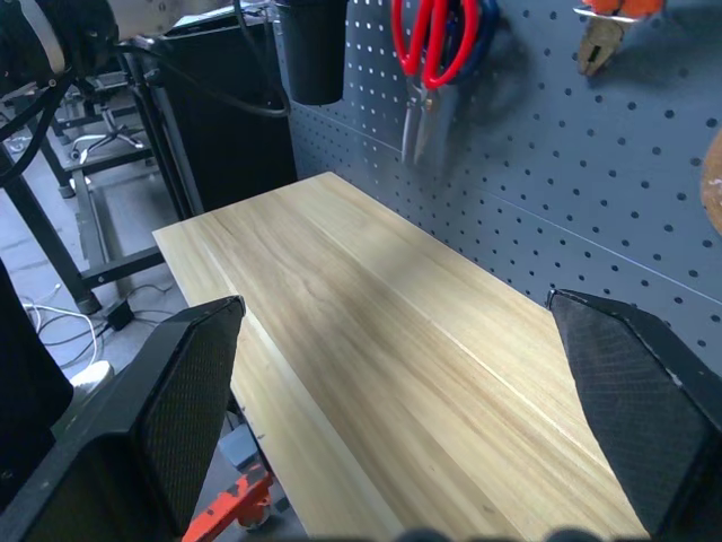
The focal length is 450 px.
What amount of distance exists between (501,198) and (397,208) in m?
0.190

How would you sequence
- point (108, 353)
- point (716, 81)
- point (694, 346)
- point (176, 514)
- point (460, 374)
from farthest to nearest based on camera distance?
point (108, 353) → point (460, 374) → point (694, 346) → point (716, 81) → point (176, 514)

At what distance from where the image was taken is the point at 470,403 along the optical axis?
0.346 meters

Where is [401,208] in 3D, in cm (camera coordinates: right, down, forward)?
(6.0, -8.1, 57.5)

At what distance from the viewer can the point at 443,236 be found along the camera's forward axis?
51.7cm

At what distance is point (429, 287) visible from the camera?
0.462m

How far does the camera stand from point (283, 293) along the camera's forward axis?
47.7cm

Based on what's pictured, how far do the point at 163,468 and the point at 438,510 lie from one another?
0.872 feet

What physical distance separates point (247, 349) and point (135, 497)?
0.359 m

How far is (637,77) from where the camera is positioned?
0.885ft

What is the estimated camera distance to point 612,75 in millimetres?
282

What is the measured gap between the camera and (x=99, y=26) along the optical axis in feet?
0.890

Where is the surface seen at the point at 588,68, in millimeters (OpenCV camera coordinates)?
(155, -134, 289)

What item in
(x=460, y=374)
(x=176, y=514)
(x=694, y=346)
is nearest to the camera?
(x=176, y=514)

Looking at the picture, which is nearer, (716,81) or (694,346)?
(716,81)

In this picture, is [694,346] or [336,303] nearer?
[694,346]

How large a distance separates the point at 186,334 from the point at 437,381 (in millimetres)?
316

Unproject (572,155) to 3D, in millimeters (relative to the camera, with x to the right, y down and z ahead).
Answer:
(164, -87, 329)

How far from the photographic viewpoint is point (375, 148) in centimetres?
57.5

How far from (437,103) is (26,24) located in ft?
1.039

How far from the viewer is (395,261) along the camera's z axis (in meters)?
0.505

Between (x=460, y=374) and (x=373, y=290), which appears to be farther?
(x=373, y=290)

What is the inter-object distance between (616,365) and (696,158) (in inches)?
10.02
